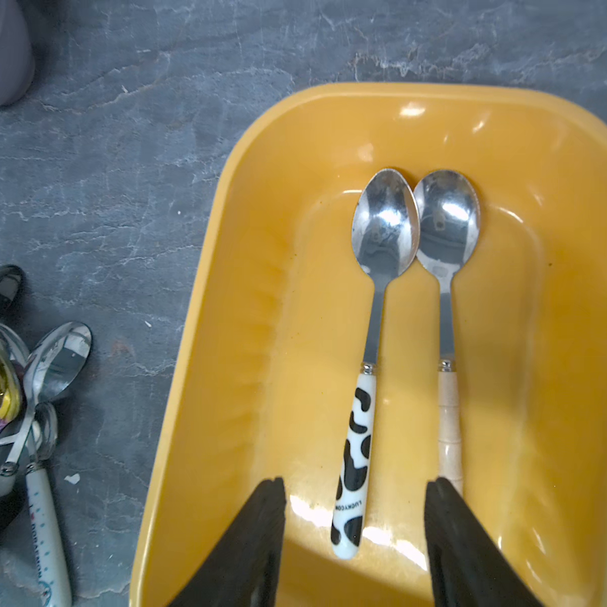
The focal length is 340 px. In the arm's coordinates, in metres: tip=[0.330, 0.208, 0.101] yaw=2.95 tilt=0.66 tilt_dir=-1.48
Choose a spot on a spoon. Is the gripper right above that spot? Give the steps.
Spoon: pixel (385, 216)
Spot straight below the gripper: (391, 434)
Error right in the picture ≈ 0.001 m
Error up in the picture ≈ 0.104 m
Picture right, in the arm's axes = (cos(yaw), sin(yaw)) = (cos(2.95), sin(2.95)) = (-0.982, 0.190)
Picture up, in the arm's axes = (-sin(yaw), cos(yaw)) = (-0.190, -0.982)
Move = error right * picture right + error up * picture up = 0.001 * (-0.982, 0.190) + 0.104 * (-0.190, -0.982) = (-0.021, -0.102) m
New position = tip + move = (0.330, 0.208) + (-0.021, -0.102) = (0.309, 0.106) m
Distance to move = sqrt((-0.021)^2 + (-0.102)^2) = 0.104 m
Lined up (within 0.02 m)? 0.104 >= 0.02, so no
